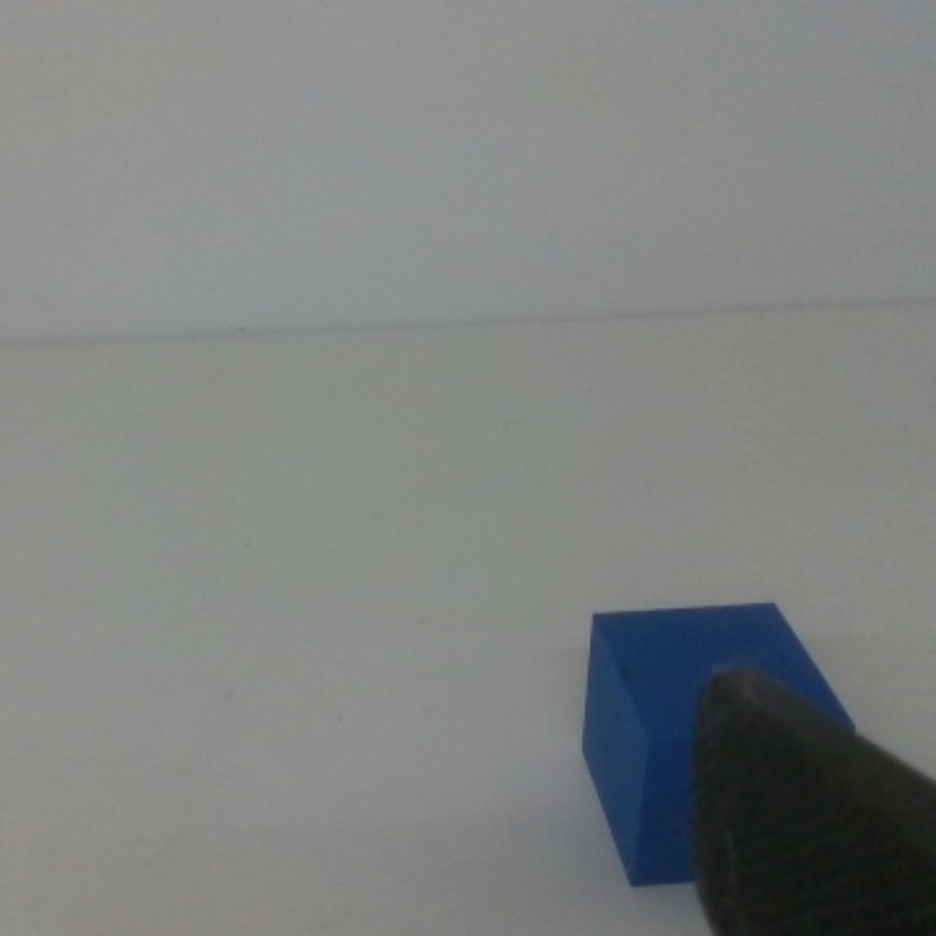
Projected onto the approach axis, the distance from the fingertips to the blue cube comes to 166 millimetres.
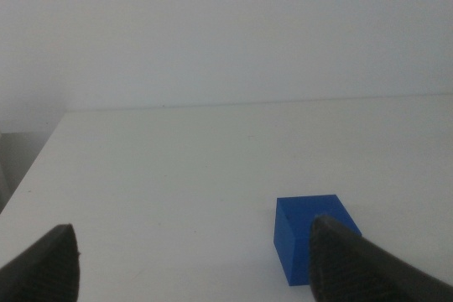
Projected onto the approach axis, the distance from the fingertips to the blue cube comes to 166 millimetres.
